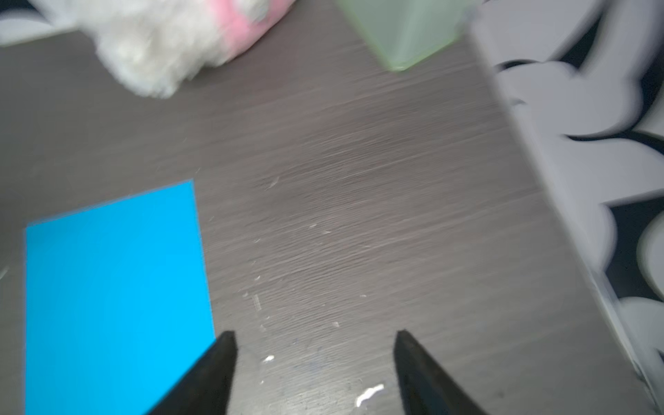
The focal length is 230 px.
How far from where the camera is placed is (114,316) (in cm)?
26.3

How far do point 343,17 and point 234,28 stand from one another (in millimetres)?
162

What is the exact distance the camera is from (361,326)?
0.849 ft

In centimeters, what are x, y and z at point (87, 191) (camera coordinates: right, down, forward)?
(-29.4, -2.1, 29.4)

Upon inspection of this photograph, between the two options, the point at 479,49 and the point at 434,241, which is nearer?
the point at 434,241

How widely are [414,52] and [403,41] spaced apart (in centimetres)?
2.4

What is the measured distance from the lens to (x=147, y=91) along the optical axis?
237mm

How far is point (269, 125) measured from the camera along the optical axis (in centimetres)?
30.9

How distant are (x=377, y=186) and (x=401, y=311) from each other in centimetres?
13.8

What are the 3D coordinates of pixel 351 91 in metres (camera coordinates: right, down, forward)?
(0.043, -0.151, 0.318)

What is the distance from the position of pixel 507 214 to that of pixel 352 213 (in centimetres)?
19.0

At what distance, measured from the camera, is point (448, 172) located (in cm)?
29.4

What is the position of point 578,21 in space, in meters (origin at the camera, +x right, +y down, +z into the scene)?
(0.327, -0.222, 0.294)

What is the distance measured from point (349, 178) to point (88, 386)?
0.361 m

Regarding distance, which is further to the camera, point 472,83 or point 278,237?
point 472,83

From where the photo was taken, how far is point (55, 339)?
259mm

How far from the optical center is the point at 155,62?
0.225 m

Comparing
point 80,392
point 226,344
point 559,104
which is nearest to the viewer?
point 226,344

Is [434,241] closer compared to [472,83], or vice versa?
[434,241]

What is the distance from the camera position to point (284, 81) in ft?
1.053

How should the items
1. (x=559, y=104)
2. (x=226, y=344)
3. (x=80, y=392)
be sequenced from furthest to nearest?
1. (x=559, y=104)
2. (x=80, y=392)
3. (x=226, y=344)

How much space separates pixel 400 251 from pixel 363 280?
0.055 m

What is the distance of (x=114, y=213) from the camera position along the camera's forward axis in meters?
0.288
